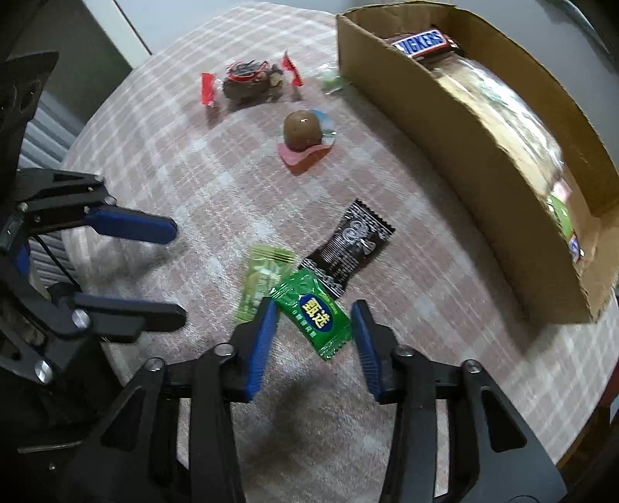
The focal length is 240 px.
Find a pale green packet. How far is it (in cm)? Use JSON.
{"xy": [271, 264], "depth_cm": 12.8}
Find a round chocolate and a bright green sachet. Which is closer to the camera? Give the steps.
Round chocolate: pixel (301, 126), depth: about 14.2 cm
Bright green sachet: pixel (300, 296), depth: about 12.0 cm
Comparison: 12.0 < 14.2
Closer: bright green sachet
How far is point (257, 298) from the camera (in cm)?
12.6
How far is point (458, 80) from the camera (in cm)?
11.2
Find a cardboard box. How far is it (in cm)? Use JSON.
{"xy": [486, 189], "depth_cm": 10.0}
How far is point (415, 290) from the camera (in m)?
0.125
